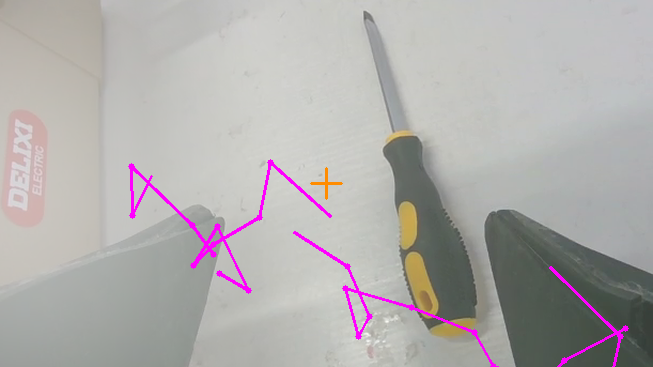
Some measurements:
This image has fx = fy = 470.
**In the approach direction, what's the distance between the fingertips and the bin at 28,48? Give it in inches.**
6.7 in

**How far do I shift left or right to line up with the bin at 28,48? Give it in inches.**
8.4 in to the left

